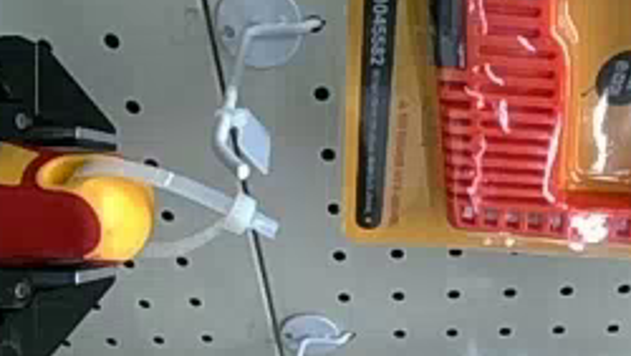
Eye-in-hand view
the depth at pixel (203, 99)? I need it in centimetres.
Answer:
23.8
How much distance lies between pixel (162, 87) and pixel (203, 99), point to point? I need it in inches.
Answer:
0.7
